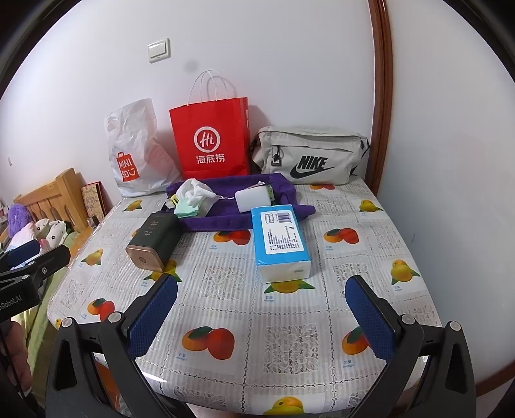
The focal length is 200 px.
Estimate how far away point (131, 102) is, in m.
0.552
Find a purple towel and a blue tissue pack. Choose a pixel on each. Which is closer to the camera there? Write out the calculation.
Purple towel: at (224, 187), depth ≈ 60.1 cm
Blue tissue pack: at (283, 258), depth ≈ 30.9 cm
Compare the depths: 30.9 < 60.1
Closer: blue tissue pack
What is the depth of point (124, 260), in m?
0.379
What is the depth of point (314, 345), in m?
0.238
